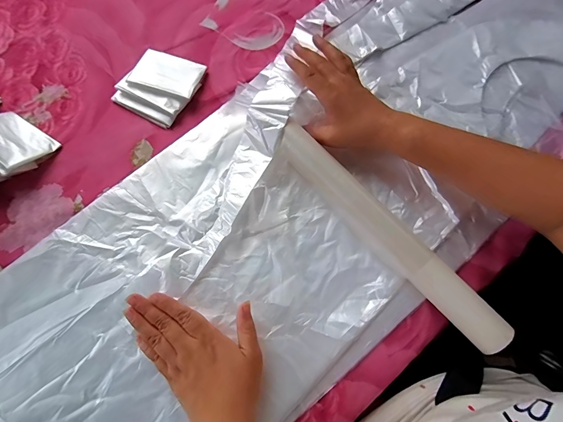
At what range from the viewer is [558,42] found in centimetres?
45.1

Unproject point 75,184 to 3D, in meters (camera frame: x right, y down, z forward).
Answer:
(-0.246, -0.032, 0.381)

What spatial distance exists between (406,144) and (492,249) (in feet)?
0.561

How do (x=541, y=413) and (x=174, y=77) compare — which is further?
(x=174, y=77)

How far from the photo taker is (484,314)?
12.38 inches

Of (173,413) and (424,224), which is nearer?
(173,413)

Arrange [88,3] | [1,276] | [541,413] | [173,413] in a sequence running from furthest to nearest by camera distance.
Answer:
[88,3] → [1,276] → [173,413] → [541,413]

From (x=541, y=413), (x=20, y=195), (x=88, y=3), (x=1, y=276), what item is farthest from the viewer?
(x=88, y=3)

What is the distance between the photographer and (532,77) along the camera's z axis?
430 mm

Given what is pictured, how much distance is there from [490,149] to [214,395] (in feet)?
1.151

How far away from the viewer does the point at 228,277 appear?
0.346 meters

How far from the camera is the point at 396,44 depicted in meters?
0.446

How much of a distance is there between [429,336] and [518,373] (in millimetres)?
148

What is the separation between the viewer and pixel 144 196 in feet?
1.220

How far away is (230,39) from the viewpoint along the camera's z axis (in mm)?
449

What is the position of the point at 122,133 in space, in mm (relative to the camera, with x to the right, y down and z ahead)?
(-201, -98, 404)

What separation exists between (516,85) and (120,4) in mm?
571

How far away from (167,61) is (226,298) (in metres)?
0.316

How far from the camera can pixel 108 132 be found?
1.326 feet

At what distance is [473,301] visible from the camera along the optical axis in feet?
1.046

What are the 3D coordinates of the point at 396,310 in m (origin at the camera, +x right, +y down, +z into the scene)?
(0.125, 0.109, 0.342)

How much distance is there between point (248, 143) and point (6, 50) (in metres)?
0.362

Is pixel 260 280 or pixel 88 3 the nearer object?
pixel 260 280
